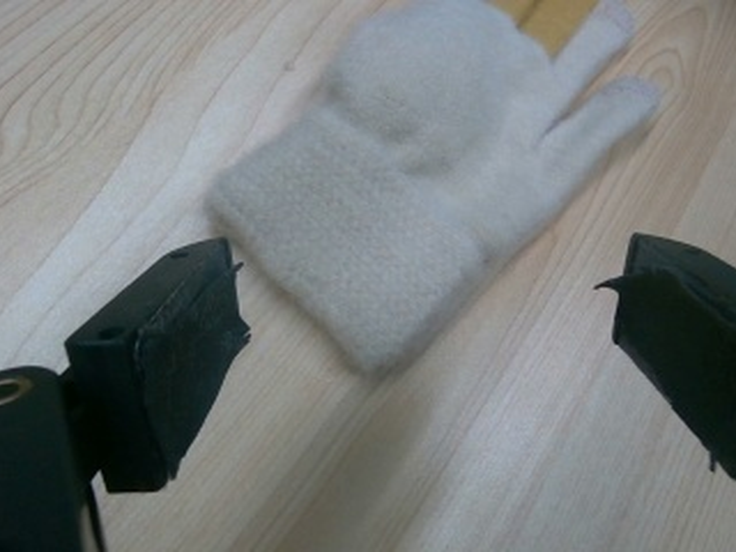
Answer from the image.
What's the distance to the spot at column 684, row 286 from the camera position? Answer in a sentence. Relative to the camera, the spot at column 684, row 286 sits at a depth of 3.1 inches.
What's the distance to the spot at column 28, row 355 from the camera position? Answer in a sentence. Relative to the camera, the spot at column 28, row 355 sits at a depth of 5.5 inches.
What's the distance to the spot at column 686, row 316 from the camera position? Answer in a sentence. Relative to the camera, the spot at column 686, row 316 sits at a depth of 3.1 inches.
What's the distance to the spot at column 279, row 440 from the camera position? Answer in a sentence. Relative to the camera, the spot at column 279, row 440 sits at a depth of 5.6 inches.
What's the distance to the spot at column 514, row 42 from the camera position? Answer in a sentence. Relative to the camera, the spot at column 514, row 42 sits at a depth of 7.7 inches.
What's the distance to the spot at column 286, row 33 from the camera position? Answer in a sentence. Relative to the camera, the spot at column 286, row 33 sits at a depth of 7.5 inches.
